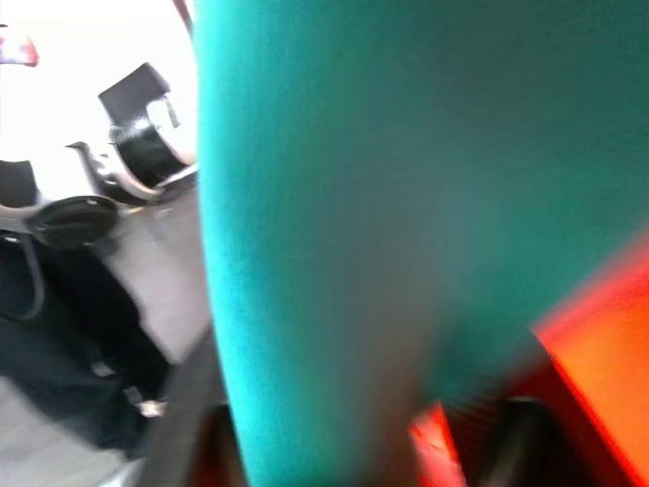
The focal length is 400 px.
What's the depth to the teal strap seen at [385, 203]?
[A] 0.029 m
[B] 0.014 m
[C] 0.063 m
C
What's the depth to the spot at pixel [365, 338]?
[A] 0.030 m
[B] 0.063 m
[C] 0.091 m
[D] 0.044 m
B
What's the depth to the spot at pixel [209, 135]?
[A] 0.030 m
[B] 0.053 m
B
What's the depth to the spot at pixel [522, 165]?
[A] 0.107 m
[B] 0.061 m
B
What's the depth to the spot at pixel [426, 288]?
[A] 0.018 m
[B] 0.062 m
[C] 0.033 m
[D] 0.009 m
B
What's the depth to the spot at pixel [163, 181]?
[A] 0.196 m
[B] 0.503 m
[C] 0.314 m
C
